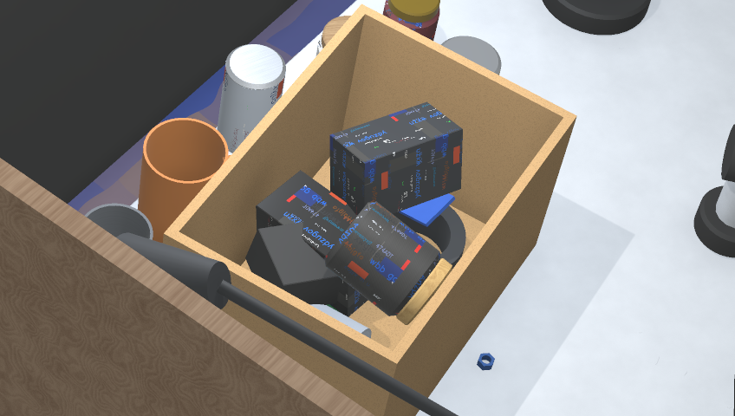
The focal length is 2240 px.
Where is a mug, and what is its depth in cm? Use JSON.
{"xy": [178, 160], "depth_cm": 243.6}
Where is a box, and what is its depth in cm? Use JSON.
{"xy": [397, 159], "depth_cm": 224.8}
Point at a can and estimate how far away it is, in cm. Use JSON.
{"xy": [249, 90], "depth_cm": 241.9}
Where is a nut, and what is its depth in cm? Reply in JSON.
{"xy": [485, 365], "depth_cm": 236.6}
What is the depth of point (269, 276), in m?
2.234
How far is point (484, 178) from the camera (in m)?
2.442
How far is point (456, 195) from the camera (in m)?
2.486
